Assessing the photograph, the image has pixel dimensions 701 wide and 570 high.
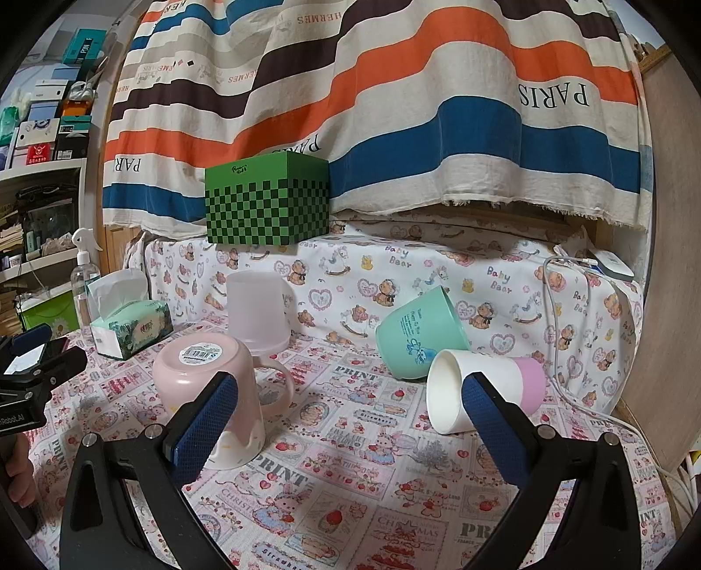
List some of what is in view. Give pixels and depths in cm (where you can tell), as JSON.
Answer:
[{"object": "mint green cup", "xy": [416, 333], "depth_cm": 26.7}, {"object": "clear plastic cup", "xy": [259, 307]}, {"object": "white cable", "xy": [556, 335]}]

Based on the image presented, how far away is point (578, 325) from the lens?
26.7 cm

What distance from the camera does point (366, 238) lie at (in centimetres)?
41.6

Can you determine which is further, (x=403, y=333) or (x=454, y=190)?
(x=403, y=333)

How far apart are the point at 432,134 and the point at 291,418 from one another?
1.167ft

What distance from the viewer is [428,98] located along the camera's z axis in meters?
0.258

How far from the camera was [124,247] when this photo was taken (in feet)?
3.007

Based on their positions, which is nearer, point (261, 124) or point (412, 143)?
point (412, 143)

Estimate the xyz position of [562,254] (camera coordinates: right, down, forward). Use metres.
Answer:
(0.314, -0.062, 0.306)

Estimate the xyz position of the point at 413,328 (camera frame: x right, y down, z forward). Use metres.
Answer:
(0.064, 0.033, 0.271)

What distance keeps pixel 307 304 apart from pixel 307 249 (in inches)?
3.25

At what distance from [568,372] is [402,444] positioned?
0.271m

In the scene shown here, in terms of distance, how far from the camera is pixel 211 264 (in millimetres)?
447

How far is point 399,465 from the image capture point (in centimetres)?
19.0

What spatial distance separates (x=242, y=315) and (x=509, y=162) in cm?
38.5

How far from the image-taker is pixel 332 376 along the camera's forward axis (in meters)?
0.319

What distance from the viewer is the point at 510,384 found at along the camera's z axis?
20.0 centimetres

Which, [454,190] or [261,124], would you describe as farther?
[261,124]
